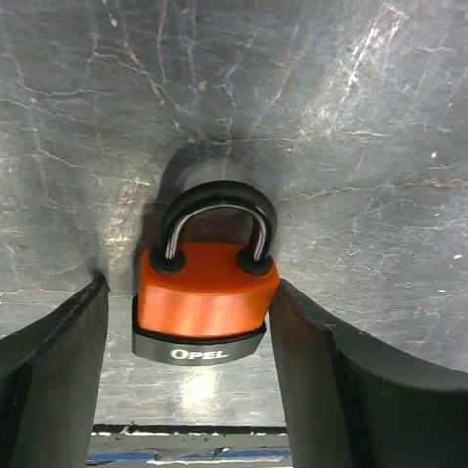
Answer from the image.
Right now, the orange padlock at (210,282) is 2.9 centimetres from the gripper tips.
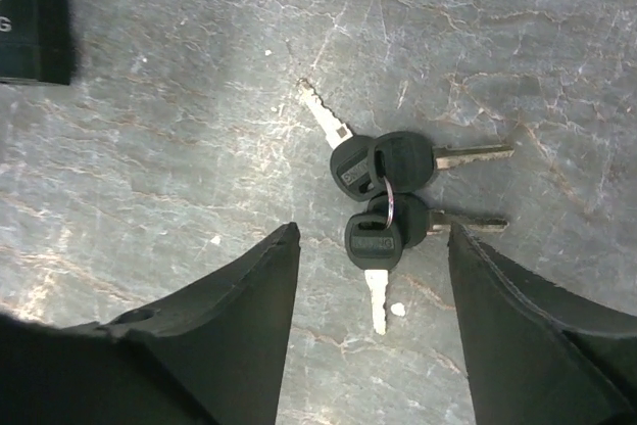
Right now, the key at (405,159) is 5.3 centimetres from the gripper tips.
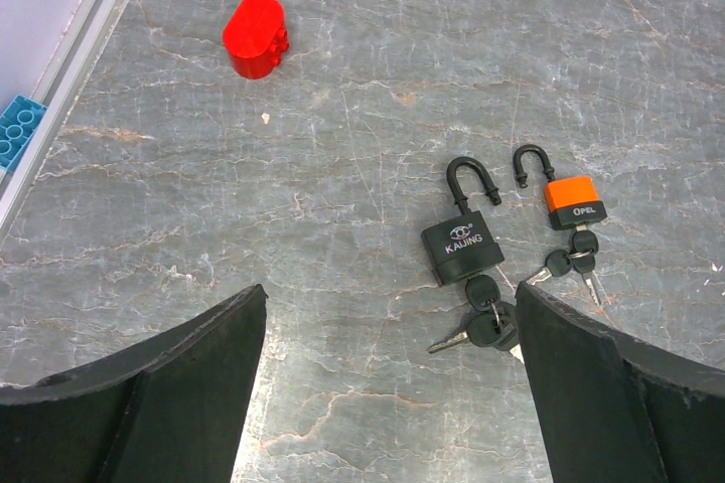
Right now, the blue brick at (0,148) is 41.2 centimetres from the gripper tips.
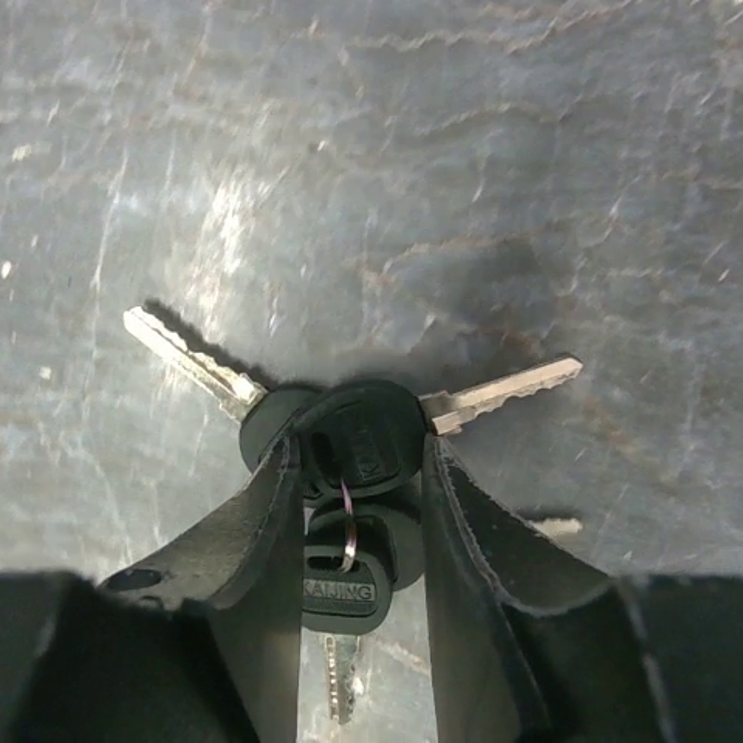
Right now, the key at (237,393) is 3.4 centimetres from the gripper tips.
